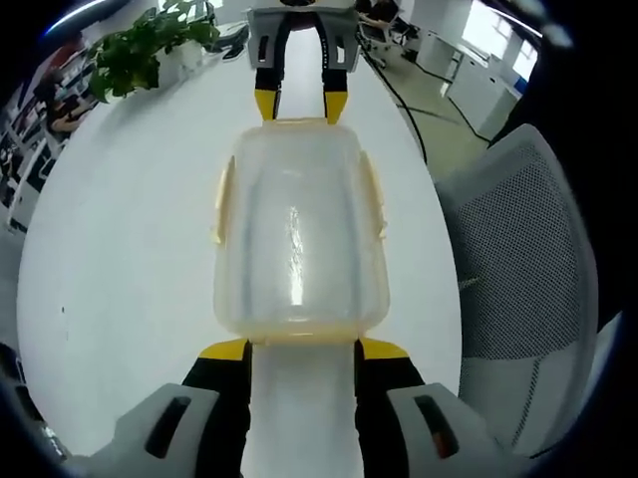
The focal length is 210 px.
Q1. Which would the camera see as farther away: the point at (400,328) or the point at (442,398)?
A1. The point at (400,328).

Q2. In the actual world, the point at (400,328) is how far from the point at (396,175)?
A2. 7.1 in.

Q3. How far is it from the point at (166,360) over to the point at (458,198)?
A3. 15.5 in.

Q4. Find which of the point at (454,130) and the point at (166,360) lies farther from the camera.
A4. The point at (454,130).

Q5. At what distance from the camera does the point at (458,198) appear?
A5. 9.0 in.

Q6. How far away does the point at (222,111) sit from the point where this was shot?
A6. 11.2 in.

Q7. Checking: how far is the point at (396,175) from my camera right now?
A7. 9.6 in.

